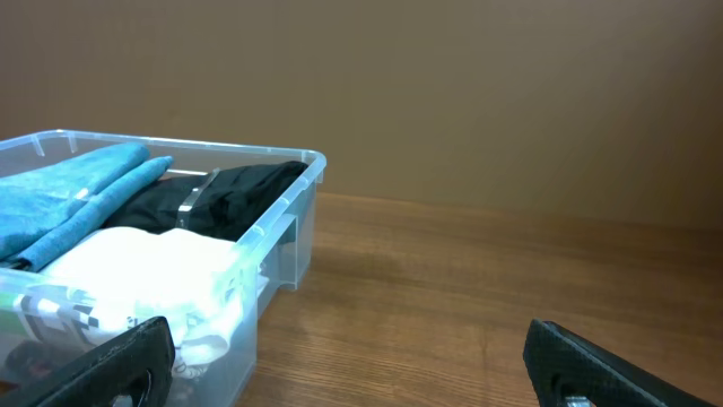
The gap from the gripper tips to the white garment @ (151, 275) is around 25 centimetres.
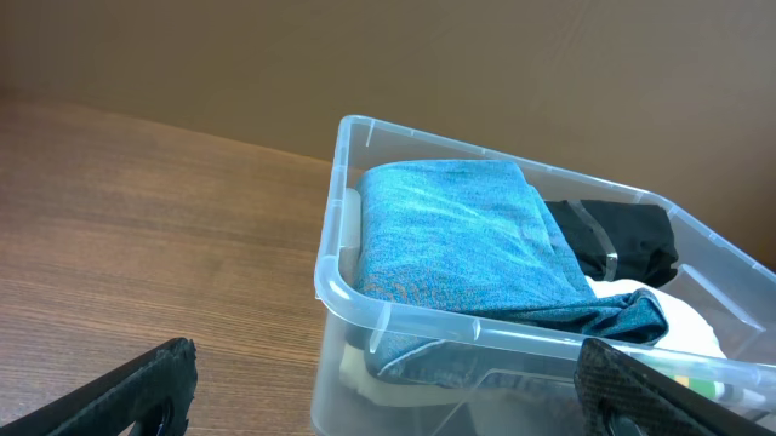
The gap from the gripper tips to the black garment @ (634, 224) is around 39 centimetres.
